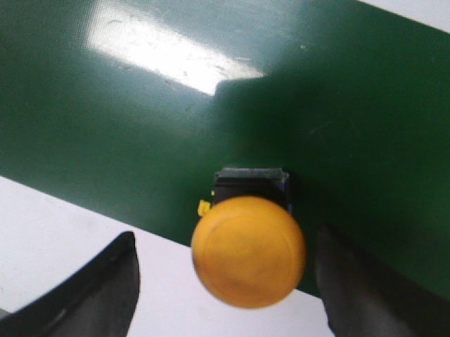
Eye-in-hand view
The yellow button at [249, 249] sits 1.8 centimetres from the gripper's fingertips.
